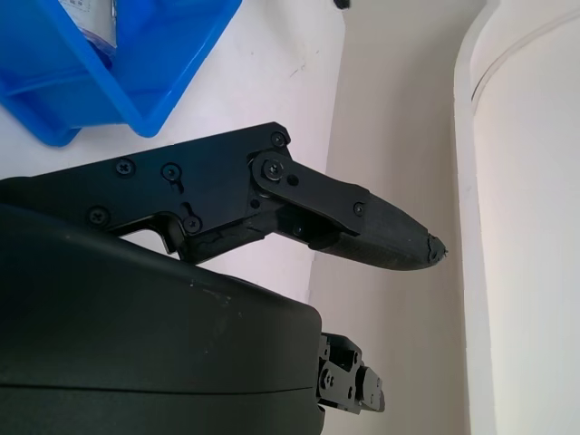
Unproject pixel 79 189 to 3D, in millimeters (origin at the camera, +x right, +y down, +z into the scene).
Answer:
(-42, -6, 68)

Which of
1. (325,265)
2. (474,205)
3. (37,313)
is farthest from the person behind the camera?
(325,265)

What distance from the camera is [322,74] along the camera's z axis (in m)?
0.590

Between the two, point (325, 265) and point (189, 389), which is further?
point (325, 265)

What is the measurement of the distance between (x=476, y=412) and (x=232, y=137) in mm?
336

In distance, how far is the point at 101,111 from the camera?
0.162 meters

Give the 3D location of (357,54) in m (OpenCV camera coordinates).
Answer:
(0.116, -0.315, 0.683)

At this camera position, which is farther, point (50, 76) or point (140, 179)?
point (50, 76)

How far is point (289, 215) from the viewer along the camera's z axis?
96 mm

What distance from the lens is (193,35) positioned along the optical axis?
8.37 inches

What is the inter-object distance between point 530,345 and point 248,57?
455mm

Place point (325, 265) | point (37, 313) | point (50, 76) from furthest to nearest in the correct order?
point (325, 265) > point (50, 76) > point (37, 313)

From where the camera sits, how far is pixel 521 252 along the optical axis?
1.485 feet

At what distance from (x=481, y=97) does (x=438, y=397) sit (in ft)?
1.463

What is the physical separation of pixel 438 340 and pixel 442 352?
14 millimetres

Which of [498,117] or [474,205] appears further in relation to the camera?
[498,117]

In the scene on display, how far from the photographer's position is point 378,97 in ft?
2.044

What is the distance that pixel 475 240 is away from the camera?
360 mm

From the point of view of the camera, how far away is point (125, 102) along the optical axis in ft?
0.505

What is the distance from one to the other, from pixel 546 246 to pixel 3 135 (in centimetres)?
53.7

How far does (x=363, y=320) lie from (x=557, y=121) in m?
0.398

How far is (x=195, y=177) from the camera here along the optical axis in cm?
8.0

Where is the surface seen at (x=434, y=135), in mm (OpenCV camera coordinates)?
(212, -128, 548)
